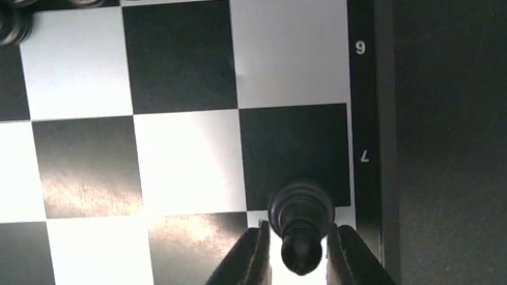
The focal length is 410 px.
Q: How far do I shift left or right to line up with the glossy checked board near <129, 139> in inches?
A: 2.0 inches to the left
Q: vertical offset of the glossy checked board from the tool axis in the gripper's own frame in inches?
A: 0.4 inches up
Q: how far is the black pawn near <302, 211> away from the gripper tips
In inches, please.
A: around 0.6 inches
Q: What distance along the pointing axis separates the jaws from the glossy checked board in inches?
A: around 1.3 inches
